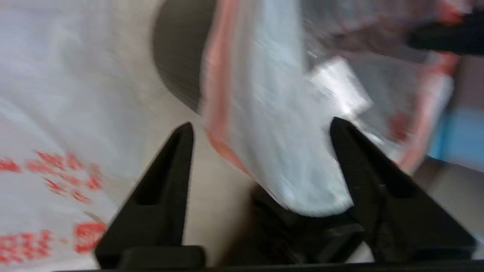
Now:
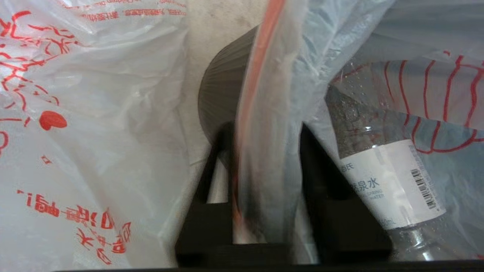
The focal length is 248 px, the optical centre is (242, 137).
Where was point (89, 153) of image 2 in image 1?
[34, 99]
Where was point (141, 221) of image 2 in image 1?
[107, 162]
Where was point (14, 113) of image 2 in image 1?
out of view
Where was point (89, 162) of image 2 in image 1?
[36, 108]
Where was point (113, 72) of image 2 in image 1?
[31, 7]
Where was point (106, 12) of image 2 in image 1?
out of view
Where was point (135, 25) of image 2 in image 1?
out of view
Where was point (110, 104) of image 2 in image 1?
[40, 45]
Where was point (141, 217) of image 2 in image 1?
[106, 159]
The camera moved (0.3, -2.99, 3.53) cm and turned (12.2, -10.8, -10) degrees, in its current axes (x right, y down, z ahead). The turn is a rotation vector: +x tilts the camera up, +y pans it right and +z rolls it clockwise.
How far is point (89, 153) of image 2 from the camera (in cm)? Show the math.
Match in image 1: (34, 99)
Lens distortion: small
With the camera's turn undone = (34, 99) rotated by (-12.2, 10.8, 10) degrees = (110, 126)
Parallax in y = 126 - 153 = -27 px
Pixels from centre = 126 - 137 = -11 px
Depth = (focal length × move down - pixels from centre × move ahead) / parallax = (248 × (-2.99) - (-11) × 3.53) / (-27) = (-741.52 - (-38.83)) / (-27) = -702.69 / (-27) = 26.0 cm
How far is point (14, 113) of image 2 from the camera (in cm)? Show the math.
Match in image 1: out of view, so can't triangulate
Estimated depth ≈ 22.1 cm
